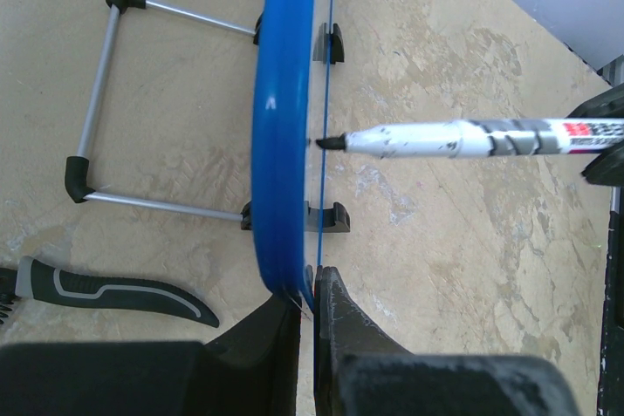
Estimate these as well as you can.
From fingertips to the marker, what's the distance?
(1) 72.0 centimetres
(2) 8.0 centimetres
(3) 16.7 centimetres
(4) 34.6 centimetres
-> 2
